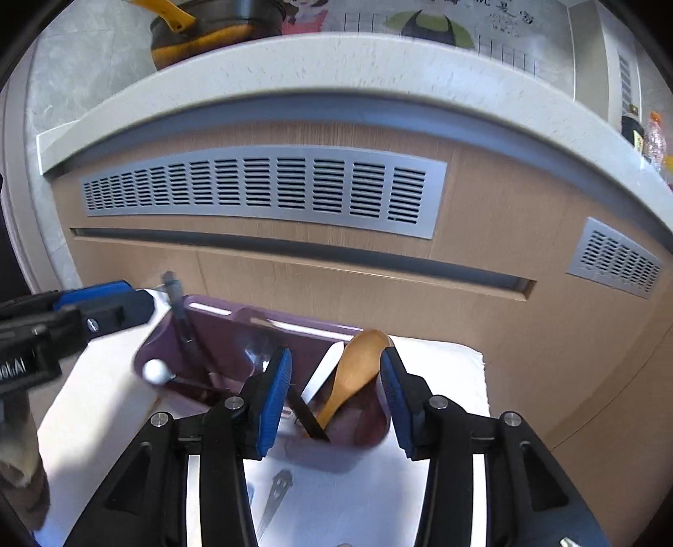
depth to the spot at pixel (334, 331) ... 7.3 inches
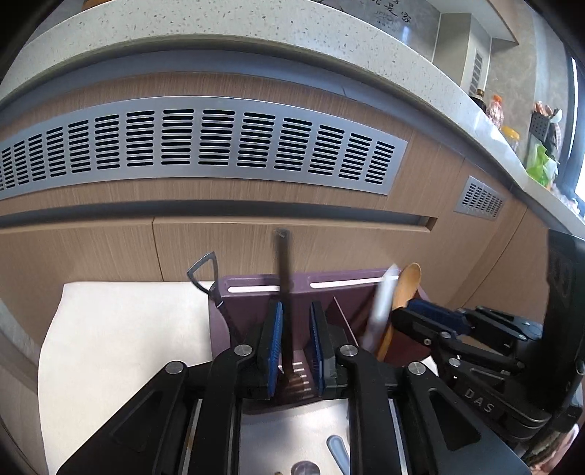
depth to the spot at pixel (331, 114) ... 7.7 inches
